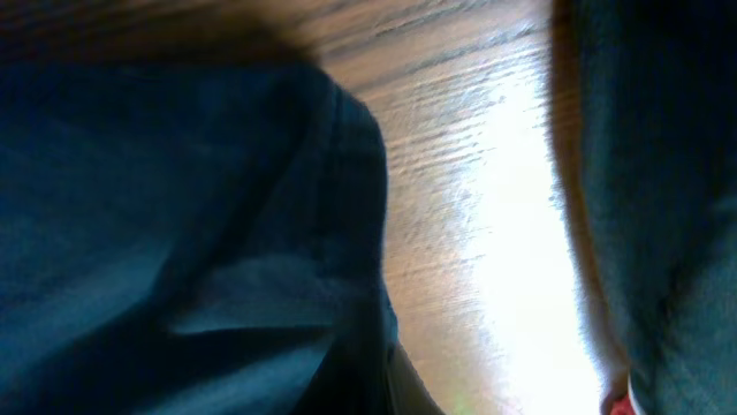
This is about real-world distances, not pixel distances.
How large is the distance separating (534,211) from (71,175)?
14.1 cm

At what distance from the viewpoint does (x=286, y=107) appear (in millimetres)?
96

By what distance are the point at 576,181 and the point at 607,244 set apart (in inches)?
0.87

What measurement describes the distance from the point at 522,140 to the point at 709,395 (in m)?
0.110

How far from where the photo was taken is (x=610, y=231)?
0.112 meters

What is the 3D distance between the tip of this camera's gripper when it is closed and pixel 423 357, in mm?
90

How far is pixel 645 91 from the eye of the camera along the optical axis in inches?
3.27

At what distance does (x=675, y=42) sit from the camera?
0.074 metres

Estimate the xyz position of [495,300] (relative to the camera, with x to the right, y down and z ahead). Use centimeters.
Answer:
(5.3, 3.8, 15.2)

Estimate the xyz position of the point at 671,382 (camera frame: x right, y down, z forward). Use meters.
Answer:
(0.108, 0.062, 0.131)

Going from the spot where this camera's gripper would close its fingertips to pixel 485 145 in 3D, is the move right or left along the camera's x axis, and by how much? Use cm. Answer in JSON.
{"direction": "right", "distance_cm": 3.6}

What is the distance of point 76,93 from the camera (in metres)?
0.090

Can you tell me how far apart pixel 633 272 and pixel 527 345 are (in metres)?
0.074

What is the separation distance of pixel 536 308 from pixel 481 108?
9.6cm

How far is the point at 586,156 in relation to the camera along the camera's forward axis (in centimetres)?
10.5

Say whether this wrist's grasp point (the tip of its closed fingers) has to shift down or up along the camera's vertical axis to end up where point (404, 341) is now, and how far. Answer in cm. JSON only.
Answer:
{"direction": "down", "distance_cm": 2.5}

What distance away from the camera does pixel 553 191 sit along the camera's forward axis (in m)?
0.123

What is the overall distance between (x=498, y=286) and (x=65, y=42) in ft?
0.509

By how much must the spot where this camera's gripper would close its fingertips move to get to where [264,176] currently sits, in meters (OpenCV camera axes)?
(-0.028, -0.043, 0.010)

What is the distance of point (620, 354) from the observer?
18.2cm

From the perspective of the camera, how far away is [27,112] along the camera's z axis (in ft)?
0.304

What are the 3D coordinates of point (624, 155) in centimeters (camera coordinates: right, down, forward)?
(6.7, -1.3, 9.6)
